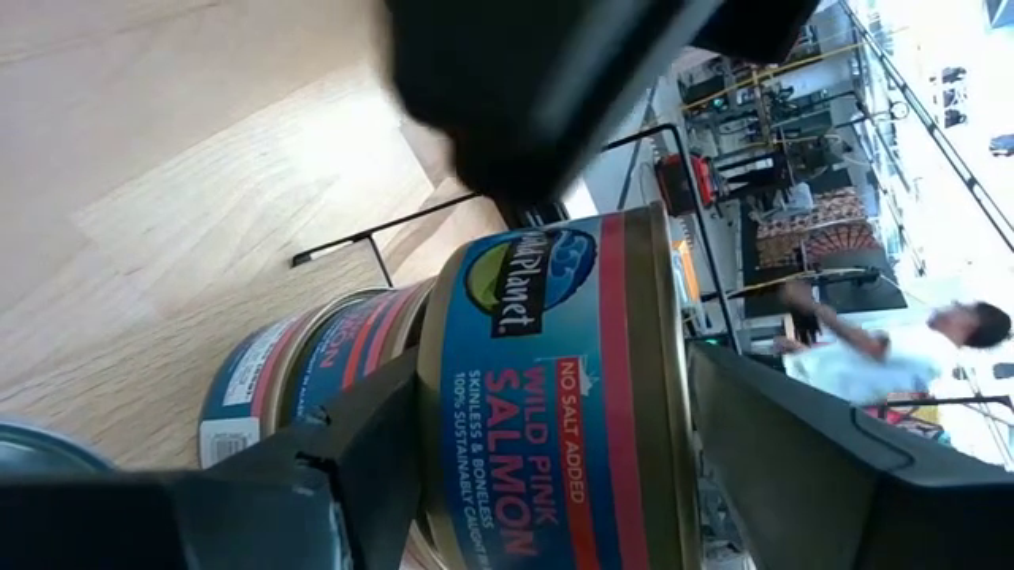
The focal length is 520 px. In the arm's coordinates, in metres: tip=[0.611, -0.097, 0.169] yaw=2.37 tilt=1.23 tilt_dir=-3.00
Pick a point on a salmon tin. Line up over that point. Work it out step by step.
Salmon tin: at (555, 398)
Going straight down, the gripper lands at: (160, 437)
Error right in the image ≈ -0.018 m, ignoring height (the point only appears right of the landing spot because of the viewpoint)
Error up in the image ≈ -0.012 m, ignoring height (the point only appears above the landing spot because of the viewpoint)
Image right, in the arm's axes = (cos(yaw), sin(yaw)) = (cos(2.37), sin(2.37)) = (-0.717, 0.697)
Image up, in the arm's axes = (-sin(yaw), cos(yaw)) = (-0.697, -0.717)
Move = error right × image right + error up × image up = -0.018 × (-0.717, 0.697) + (-0.012) × (-0.697, -0.717) = (0.021, -0.004) m
New position = tip + move = (0.611, -0.097) + (0.021, -0.004) = (0.632, -0.101) m
Distance to move = √(0.021² + (-0.004)²) = 0.021 m
Lined up already (within 0.02 m)? 0.021 ≥ 0.02, so no
